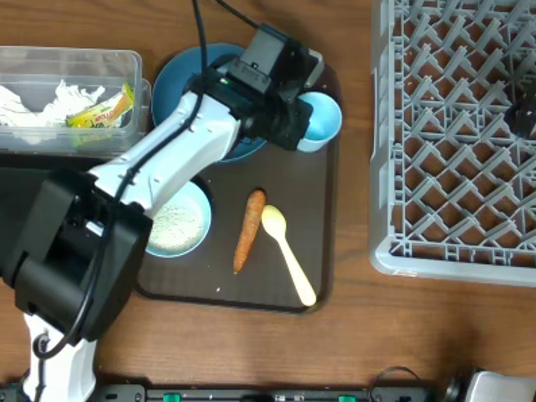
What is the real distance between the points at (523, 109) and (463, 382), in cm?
31.6
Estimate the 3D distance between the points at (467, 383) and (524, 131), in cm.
28.8
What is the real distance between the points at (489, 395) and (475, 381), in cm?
3.5
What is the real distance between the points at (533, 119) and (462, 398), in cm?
32.0
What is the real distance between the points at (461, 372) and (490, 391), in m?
0.093
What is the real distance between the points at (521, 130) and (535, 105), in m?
0.029
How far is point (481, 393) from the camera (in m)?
0.654
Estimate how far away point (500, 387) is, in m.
0.623
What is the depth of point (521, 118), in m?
0.662
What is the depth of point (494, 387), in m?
0.634
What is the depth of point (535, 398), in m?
0.493
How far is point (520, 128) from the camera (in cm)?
66.3
